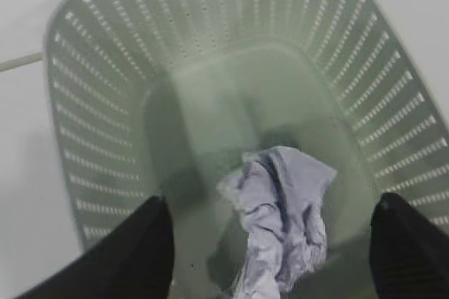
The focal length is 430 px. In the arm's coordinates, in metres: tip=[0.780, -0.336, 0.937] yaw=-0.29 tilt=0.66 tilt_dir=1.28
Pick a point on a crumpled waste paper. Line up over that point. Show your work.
Crumpled waste paper: at (277, 230)
Spot straight below the gripper: (267, 211)
Error right in the image: about 0.005 m
Error up in the image: about -0.009 m
Image right, in the arm's axes = (cos(yaw), sin(yaw)) = (cos(-0.29), sin(-0.29)) = (0.958, -0.286)
Image up, in the arm's axes = (-sin(yaw), cos(yaw)) = (0.286, 0.958)
Move = error right * image right + error up * image up = 0.005 * (0.958, -0.286) + (-0.009) * (0.286, 0.958) = (0.002, -0.010) m
Goal = tip + move = (0.780, -0.336) + (0.002, -0.010) = (0.782, -0.346) m
Length of the move = sqrt(0.002^2 + (-0.010)^2) = 0.010 m
Lined up before the move (within 0.02 m)? 0.010 < 0.02, so yes
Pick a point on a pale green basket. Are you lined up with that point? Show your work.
Pale green basket: at (79, 53)
Spot straight below the gripper: (267, 211)
Error right in the image: about -0.093 m
Error up in the image: about 0.078 m
Image right, in the arm's axes = (cos(yaw), sin(yaw)) = (cos(-0.29), sin(-0.29)) = (0.958, -0.286)
Image up, in the arm's axes = (-sin(yaw), cos(yaw)) = (0.286, 0.958)
Move = error right * image right + error up * image up = -0.093 * (0.958, -0.286) + 0.078 * (0.286, 0.958) = (-0.067, 0.101) m
Goal = tip + move = (0.780, -0.336) + (-0.067, 0.101) = (0.713, -0.235) m
Length of the move = sqrt((-0.067)^2 + 0.101^2) = 0.121 m
Lined up (within 0.02 m)? 0.121 >= 0.02, so no
